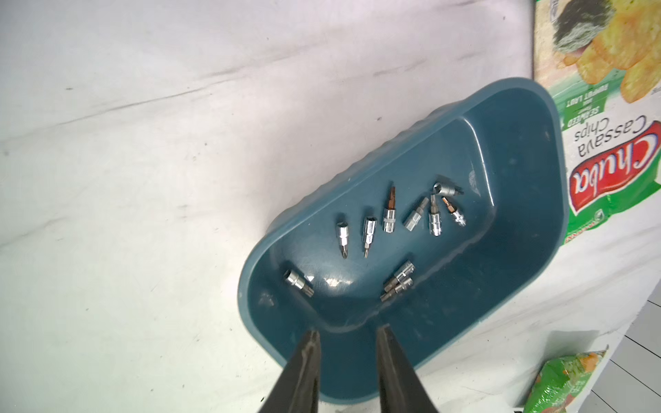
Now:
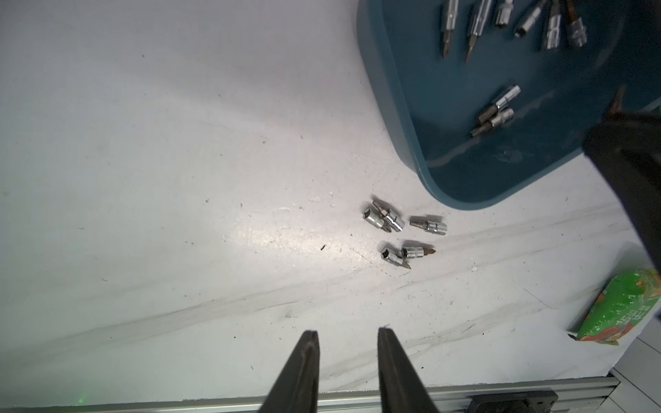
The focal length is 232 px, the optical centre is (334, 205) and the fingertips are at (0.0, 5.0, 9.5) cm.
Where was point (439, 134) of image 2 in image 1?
[353, 301]
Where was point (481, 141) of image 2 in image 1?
[391, 304]
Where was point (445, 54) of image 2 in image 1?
[343, 257]
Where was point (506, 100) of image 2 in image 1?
[404, 274]
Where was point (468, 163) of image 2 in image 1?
[380, 323]
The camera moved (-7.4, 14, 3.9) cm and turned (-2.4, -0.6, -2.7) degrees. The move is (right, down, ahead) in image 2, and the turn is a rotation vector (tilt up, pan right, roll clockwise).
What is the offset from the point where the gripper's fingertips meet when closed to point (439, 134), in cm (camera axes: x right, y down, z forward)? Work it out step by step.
In image 1: (353, 301)
Lens distortion: small
Without the rotation = (353, 301) rotated by (2.4, 0.6, 2.7) degrees = (351, 291)
Parallax in y = 291 - 134 = 157 px
Pixels from centre = 291 - 205 = 86 px
Depth = (focal length * move down - pixels from centre * move ahead) / parallax = (232 * 14 - 86 * 3.9) / 157 = (3248 - 335.4) / 157 = 2912.6 / 157 = 18.6 cm
Right of the camera ~ 8.3 cm
Down from the camera ~ -5.4 cm
From the fingertips = (right, down, depth) - fingertips = (8.3, -5.4, 18.6) - (0.0, 5.0, 9.5) = (8.3, -10.4, 9.1) cm
Would the fingertips close on that exact spot? no
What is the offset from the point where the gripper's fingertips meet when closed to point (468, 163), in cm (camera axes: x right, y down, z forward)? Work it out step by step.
In image 1: (380, 323)
Lens distortion: small
Without the rotation = (380, 323) rotated by (2.4, 0.6, 2.7) degrees = (376, 313)
Parallax in y = 313 - 163 = 150 px
Pixels from centre = 313 - 205 = 108 px
Depth = (focal length * move down - pixels from centre * move ahead) / parallax = (232 * 14 - 108 * 3.9) / 150 = (3248 - 421.2) / 150 = 2826.8 / 150 = 18.8 cm
Right of the camera ~ 10.7 cm
Down from the camera ~ -3.2 cm
From the fingertips = (right, down, depth) - fingertips = (10.7, -3.2, 18.8) - (0.0, 5.0, 9.5) = (10.7, -8.2, 9.3) cm
Would the fingertips close on that exact spot? no
